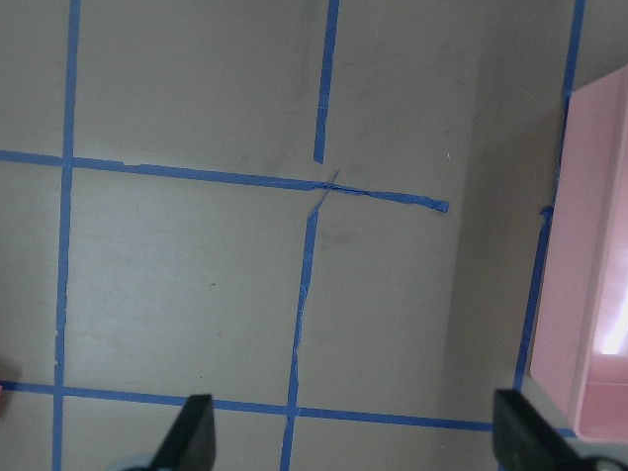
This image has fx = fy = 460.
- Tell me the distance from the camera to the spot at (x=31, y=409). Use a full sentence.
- Judging by eye, the spot at (x=31, y=409) is 482 millimetres from the camera.
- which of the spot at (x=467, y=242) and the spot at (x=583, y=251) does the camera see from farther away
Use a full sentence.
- Depth comparison of the spot at (x=467, y=242) and the spot at (x=583, y=251): the farther is the spot at (x=467, y=242).
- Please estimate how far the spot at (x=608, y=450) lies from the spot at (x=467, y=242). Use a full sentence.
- From the spot at (x=608, y=450) to the spot at (x=467, y=242) it is 287 millimetres.
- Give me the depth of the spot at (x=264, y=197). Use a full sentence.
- The distance from the camera to the spot at (x=264, y=197) comes out to 456 millimetres.
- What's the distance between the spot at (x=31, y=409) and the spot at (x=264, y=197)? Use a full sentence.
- Between the spot at (x=31, y=409) and the spot at (x=264, y=197), the distance is 334 millimetres.
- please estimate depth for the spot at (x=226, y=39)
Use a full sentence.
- Along the camera's viewing axis, the spot at (x=226, y=39) is 435 millimetres out.
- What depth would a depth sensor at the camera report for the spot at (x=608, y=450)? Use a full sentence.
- Relative to the camera, the spot at (x=608, y=450) sits at a depth of 500 millimetres.
